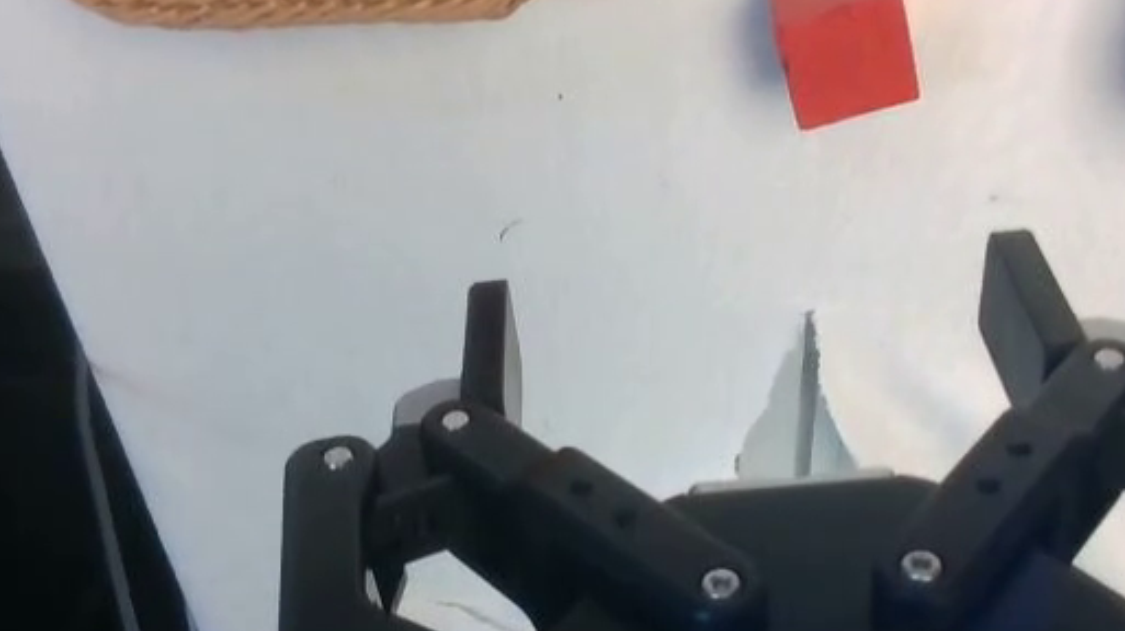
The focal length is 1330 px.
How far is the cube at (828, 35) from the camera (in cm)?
48.5
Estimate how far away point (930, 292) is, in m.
0.65
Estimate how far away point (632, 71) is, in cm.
57.8
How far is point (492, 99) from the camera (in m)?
0.59
